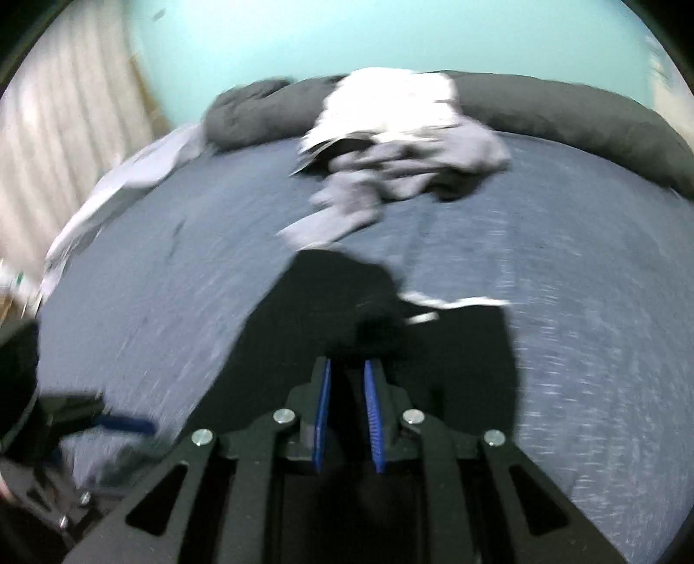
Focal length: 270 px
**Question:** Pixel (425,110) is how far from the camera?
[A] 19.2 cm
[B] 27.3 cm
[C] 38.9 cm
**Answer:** [C]

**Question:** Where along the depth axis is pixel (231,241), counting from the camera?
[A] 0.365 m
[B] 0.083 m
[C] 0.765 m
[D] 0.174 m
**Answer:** [A]

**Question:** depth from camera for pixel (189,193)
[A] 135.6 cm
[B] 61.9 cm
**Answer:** [B]

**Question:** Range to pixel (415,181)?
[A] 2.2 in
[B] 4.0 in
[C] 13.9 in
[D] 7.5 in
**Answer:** [C]

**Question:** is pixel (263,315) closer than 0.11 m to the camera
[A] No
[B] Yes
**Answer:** [A]

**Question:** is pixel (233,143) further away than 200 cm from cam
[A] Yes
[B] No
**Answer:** [B]

